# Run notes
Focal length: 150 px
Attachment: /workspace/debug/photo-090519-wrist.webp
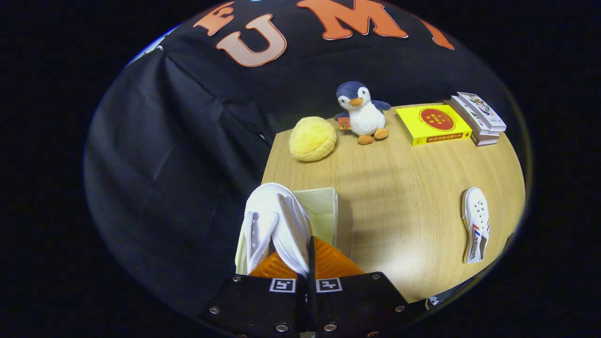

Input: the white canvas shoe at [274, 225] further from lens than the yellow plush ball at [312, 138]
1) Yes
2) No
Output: 2)
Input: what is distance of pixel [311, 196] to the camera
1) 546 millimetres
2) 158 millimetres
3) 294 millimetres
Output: 3)
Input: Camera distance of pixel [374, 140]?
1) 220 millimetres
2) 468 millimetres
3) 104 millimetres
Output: 2)
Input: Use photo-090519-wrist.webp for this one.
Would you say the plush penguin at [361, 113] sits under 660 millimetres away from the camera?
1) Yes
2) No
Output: 1)
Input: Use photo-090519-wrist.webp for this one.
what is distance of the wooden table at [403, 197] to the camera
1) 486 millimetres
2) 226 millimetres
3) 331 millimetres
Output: 3)
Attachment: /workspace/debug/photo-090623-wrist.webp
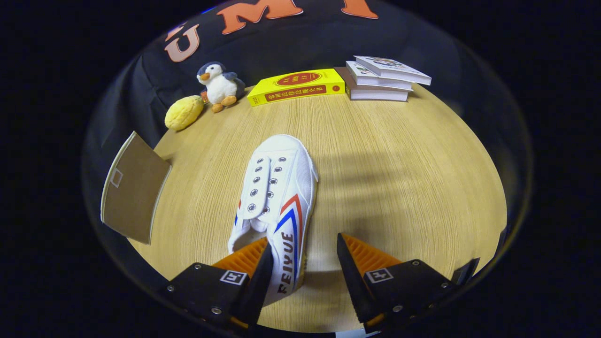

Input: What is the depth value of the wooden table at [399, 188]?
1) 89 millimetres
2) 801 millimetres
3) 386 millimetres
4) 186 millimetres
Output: 4)
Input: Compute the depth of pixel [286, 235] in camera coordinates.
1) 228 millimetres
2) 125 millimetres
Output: 2)
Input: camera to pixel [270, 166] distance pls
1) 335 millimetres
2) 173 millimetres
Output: 2)
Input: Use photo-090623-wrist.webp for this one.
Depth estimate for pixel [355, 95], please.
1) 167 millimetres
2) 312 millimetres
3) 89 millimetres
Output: 2)
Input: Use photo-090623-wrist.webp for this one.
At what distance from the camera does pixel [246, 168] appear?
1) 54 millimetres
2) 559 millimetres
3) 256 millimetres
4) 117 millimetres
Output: 3)
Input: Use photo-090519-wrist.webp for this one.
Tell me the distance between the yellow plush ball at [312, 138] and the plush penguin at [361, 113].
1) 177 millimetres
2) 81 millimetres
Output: 1)
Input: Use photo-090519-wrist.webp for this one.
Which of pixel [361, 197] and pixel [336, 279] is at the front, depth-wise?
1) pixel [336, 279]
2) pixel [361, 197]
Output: 1)
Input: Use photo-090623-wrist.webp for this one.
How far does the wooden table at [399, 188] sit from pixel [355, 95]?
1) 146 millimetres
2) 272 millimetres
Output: 2)
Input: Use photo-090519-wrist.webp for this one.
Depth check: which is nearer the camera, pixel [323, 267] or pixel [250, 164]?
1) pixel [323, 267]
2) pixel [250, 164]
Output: 1)
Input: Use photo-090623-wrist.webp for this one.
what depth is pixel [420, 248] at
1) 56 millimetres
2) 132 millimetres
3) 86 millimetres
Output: 2)
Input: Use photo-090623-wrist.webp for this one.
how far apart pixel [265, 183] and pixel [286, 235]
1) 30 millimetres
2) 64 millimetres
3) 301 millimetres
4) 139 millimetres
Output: 2)
